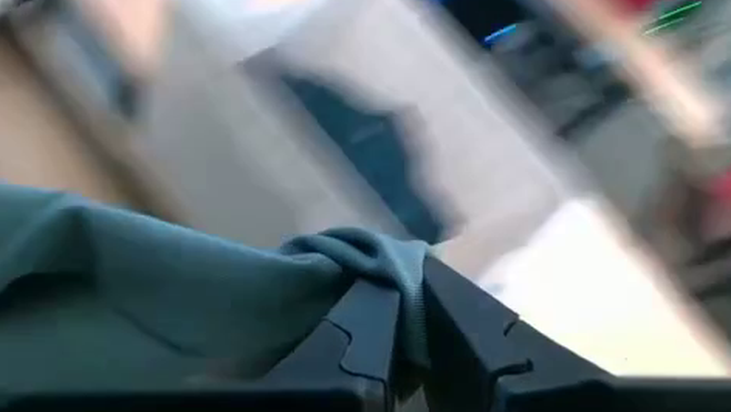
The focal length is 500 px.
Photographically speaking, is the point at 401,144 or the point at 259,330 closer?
the point at 259,330

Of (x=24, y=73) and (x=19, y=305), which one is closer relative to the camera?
(x=19, y=305)

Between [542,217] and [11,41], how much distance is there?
1.936 ft

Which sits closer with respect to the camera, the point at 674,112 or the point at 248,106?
the point at 248,106

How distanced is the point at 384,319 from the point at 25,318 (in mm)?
119

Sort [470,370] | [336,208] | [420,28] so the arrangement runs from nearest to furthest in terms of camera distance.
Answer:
[470,370] → [336,208] → [420,28]

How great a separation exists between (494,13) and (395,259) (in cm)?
272.0

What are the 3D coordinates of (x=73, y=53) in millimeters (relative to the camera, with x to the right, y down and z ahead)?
(-331, -173, 558)

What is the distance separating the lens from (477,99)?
0.56 m

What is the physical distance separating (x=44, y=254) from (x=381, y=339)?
0.348ft

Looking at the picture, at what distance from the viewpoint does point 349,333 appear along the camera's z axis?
71 mm

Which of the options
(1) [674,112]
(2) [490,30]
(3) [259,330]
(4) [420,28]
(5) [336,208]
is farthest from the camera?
(2) [490,30]

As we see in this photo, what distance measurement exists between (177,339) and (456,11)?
2776 millimetres

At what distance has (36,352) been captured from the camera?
13.9 cm

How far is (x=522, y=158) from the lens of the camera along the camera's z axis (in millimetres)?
549

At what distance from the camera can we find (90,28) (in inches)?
23.24

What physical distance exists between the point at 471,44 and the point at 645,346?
83.90 inches

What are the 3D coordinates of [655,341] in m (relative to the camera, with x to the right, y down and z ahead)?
(0.499, 0.233, 0.867)

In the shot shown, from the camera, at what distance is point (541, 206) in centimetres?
55.2

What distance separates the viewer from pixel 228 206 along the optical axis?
0.44m

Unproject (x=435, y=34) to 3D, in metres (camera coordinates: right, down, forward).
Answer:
(0.080, -0.194, 0.561)

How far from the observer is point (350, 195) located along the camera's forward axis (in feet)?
1.14

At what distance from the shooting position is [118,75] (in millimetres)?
581
